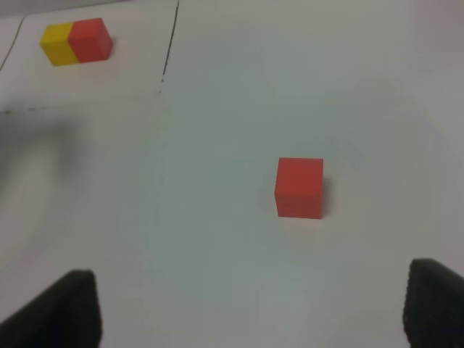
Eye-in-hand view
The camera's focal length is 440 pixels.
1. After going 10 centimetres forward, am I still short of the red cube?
Yes.
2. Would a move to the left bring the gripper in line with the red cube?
No.
